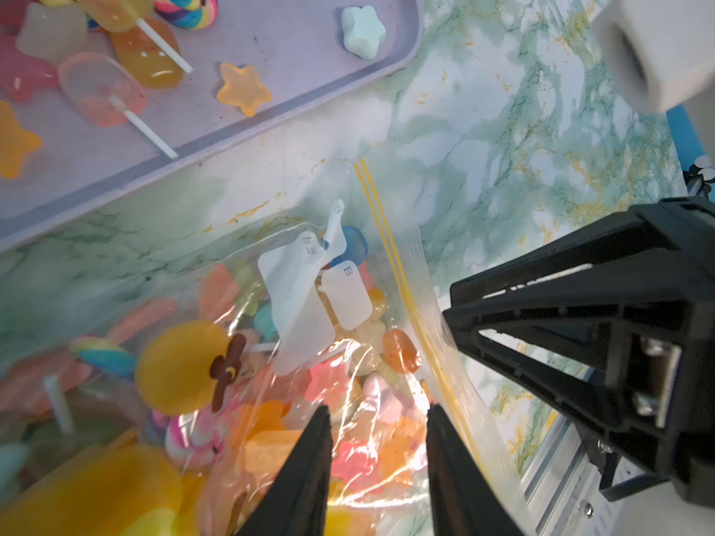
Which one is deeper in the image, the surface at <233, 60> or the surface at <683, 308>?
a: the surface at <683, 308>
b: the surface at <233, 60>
b
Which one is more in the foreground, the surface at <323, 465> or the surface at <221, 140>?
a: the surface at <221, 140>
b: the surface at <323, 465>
b
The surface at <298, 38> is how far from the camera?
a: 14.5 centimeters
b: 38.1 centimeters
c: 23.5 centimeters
a
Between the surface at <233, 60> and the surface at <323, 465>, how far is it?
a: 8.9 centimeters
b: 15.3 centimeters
b
